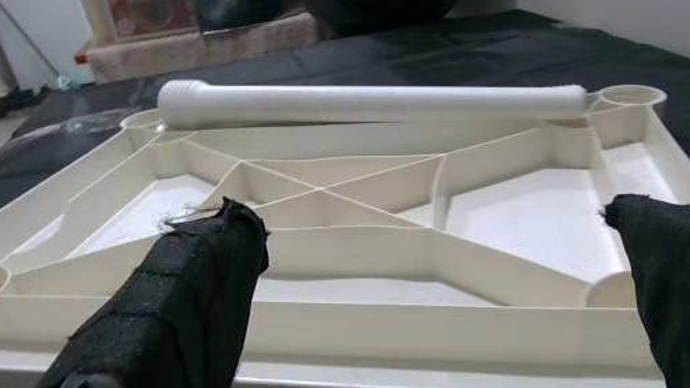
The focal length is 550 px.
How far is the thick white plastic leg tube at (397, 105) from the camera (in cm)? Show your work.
Actual span ≈ 36.3 cm
Opposite edges: (159, 105), (585, 105)
Span in the image = 585 - 159 = 426 px
Distance = focal length · actual span / span in the image = 550 · 36.3 / 426 = 46.9 cm
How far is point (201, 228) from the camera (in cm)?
8.6
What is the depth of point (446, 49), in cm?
80.1
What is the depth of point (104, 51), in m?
1.068
